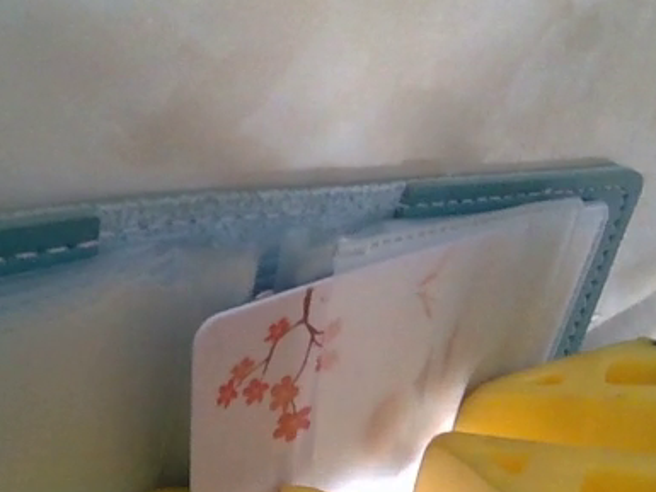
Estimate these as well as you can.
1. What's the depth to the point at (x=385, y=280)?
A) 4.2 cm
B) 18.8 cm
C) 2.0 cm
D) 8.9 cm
D
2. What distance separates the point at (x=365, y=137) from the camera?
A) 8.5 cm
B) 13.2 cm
A
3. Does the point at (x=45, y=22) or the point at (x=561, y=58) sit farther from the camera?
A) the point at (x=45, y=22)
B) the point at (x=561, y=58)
B
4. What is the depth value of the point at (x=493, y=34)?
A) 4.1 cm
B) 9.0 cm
B
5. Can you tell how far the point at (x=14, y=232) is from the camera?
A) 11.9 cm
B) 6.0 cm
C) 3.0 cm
B
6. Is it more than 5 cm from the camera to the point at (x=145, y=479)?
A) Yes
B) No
A
